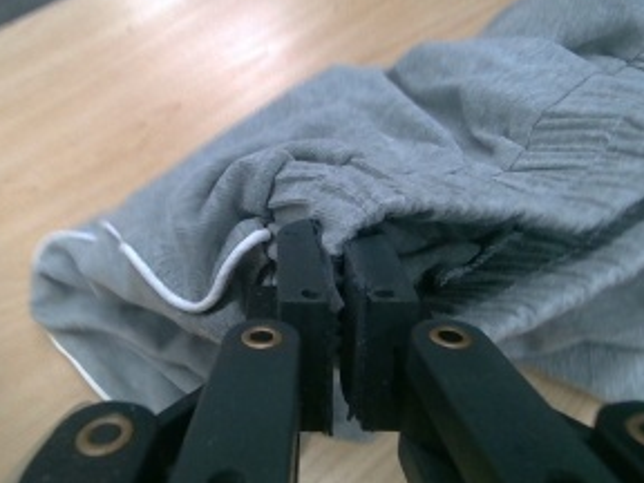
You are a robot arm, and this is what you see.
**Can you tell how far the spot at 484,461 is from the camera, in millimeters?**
52mm

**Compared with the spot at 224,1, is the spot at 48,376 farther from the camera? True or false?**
False

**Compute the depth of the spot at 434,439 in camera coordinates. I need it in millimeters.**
70mm

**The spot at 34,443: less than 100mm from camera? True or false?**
False

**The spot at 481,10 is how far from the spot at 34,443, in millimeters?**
367mm

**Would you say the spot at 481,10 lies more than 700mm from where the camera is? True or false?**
False

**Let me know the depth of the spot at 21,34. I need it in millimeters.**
353mm

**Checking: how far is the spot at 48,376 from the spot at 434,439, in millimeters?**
193mm

